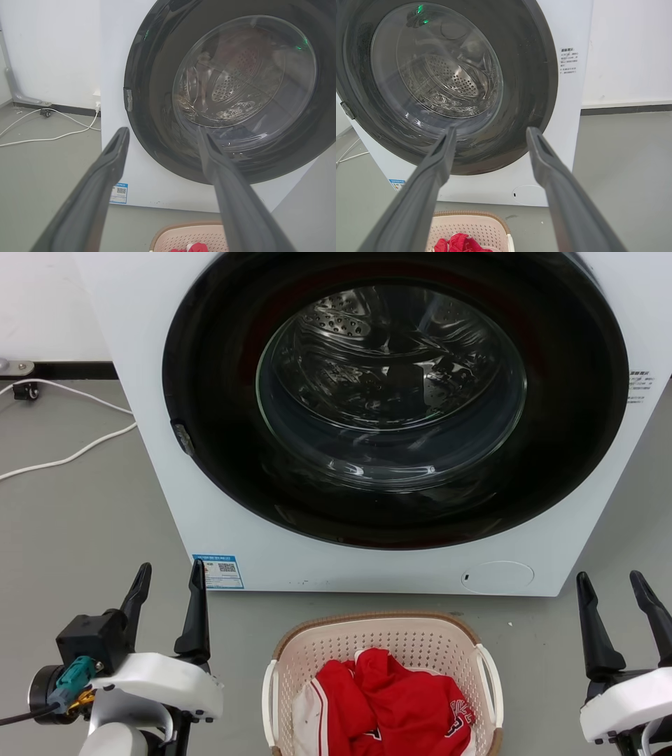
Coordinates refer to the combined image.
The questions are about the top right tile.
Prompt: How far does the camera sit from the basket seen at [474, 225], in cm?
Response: 50.1

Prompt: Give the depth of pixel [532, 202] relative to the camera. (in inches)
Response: 23.9

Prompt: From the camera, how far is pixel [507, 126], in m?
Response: 0.395

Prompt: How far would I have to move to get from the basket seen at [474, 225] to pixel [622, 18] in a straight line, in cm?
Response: 100.6

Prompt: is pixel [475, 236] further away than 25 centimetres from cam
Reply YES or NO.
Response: YES

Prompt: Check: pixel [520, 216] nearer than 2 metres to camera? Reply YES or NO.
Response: YES

